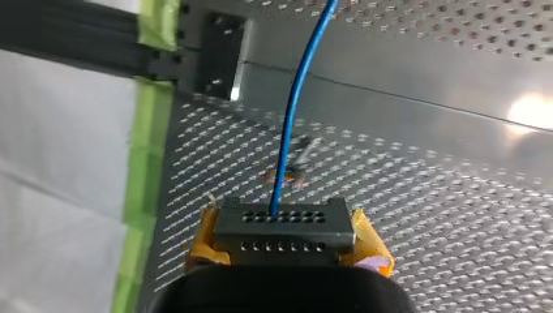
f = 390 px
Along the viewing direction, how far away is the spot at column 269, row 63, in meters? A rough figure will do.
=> about 0.48 m
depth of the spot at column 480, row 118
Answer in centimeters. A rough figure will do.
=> about 44 cm
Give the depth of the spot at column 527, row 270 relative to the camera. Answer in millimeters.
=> about 470 mm
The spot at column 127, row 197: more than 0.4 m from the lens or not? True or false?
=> true
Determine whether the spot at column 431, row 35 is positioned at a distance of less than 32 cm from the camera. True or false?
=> false
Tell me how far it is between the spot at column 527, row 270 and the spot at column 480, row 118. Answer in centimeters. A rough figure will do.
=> about 19 cm
